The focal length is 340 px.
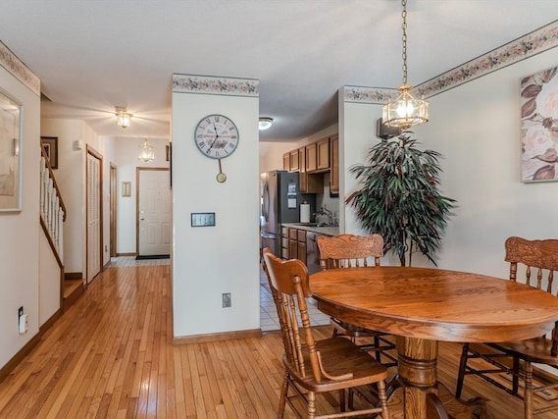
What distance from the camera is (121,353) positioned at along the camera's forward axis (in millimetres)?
2673

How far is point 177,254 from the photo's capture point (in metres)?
2.90

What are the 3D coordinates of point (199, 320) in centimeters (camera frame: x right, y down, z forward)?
(-70, 97, 297)

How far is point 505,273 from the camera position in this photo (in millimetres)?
2580

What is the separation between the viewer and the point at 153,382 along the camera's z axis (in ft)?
7.37

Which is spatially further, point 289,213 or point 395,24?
point 289,213

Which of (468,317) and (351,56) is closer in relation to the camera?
(468,317)

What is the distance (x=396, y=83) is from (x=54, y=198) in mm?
3734

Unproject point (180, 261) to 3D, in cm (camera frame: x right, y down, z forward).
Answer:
(-85, 45, 292)

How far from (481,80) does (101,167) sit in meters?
5.50

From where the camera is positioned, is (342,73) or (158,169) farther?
(158,169)

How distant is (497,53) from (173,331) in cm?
339

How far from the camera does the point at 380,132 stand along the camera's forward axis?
130 inches

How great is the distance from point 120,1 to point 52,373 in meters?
2.45

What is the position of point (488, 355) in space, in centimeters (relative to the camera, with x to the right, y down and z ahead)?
(120, 84, 199)

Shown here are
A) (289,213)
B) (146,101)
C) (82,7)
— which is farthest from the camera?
(289,213)

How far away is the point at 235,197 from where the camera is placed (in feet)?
10.1

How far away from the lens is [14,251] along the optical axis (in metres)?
2.43

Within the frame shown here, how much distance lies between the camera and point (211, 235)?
3.00 metres

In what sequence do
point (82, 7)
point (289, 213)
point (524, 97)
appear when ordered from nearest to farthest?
point (82, 7) < point (524, 97) < point (289, 213)

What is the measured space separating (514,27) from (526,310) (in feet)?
6.39

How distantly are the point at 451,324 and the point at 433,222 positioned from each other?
1.93 meters

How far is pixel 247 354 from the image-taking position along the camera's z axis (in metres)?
2.71
